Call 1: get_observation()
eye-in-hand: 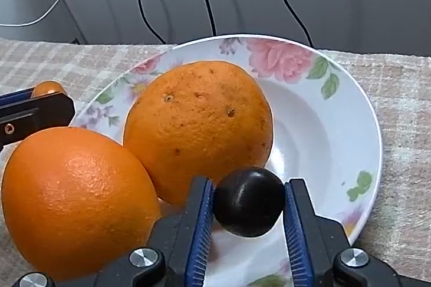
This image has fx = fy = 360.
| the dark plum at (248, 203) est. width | 2.2 cm |
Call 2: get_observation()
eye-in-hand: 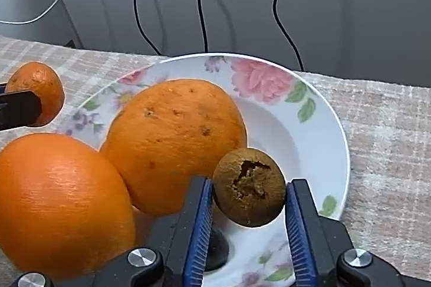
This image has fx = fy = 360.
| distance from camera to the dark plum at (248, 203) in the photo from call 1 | 11.0 cm |
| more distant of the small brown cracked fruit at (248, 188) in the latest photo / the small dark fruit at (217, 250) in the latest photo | the small dark fruit |
